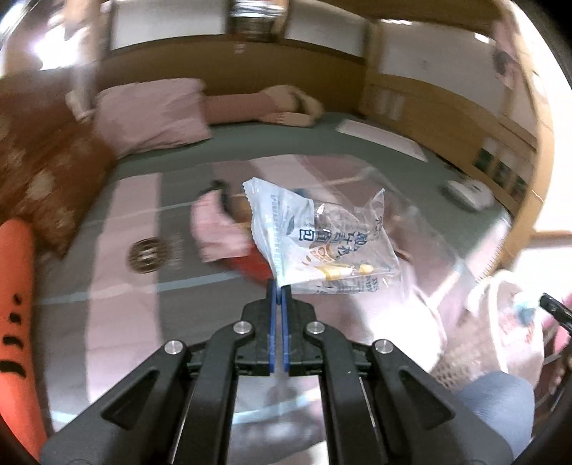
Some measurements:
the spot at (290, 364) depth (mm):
64
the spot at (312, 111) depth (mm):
1049
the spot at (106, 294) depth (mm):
255
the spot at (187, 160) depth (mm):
611
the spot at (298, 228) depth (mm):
140
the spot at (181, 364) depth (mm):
58
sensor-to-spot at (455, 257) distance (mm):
387
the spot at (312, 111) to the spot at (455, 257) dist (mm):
994
